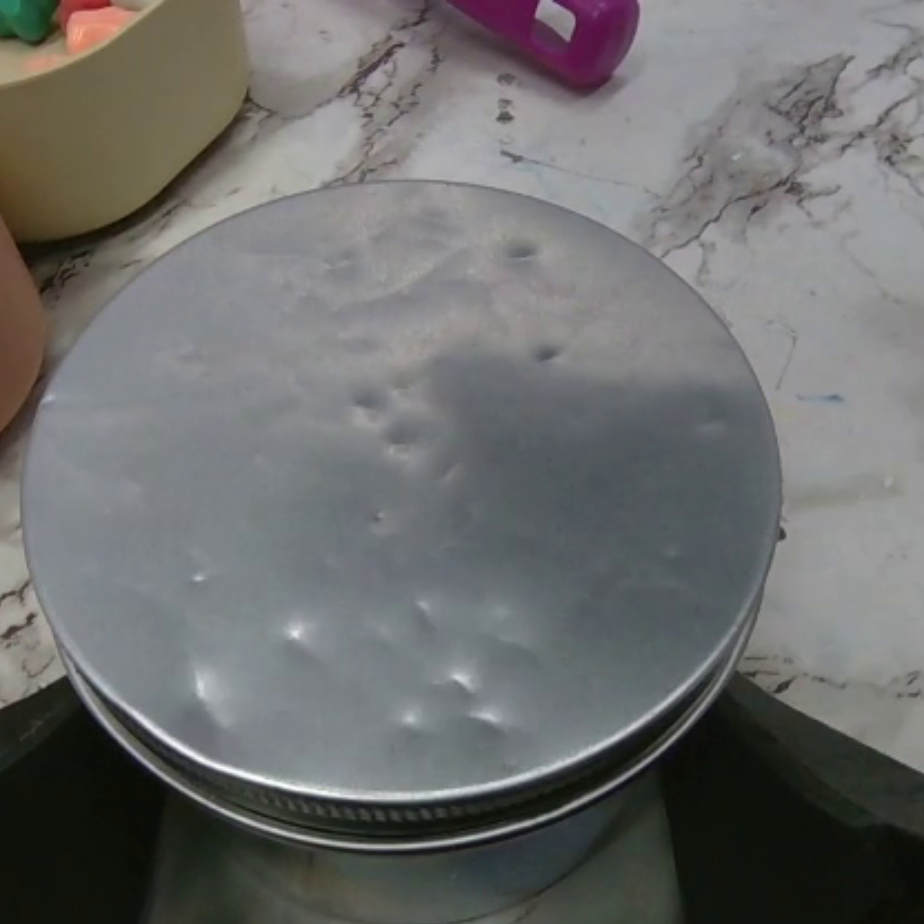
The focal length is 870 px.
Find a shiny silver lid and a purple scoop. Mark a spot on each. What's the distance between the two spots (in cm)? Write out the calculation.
Shiny silver lid: at (405, 487), depth ≈ 9.2 cm
Purple scoop: at (587, 72), depth ≈ 23.5 cm
Offset in the image plane ≈ 12.9 cm
Depth offset = 23.5 - 9.2 = 14.3 cm
Total distance = sqrt(offset in the image plane^2 + depth offset^2) = sqrt(12.9^2 + 14.3^2) = 19.3 cm
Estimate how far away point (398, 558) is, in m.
0.09
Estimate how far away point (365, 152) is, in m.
0.23
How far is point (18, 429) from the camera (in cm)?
18.0
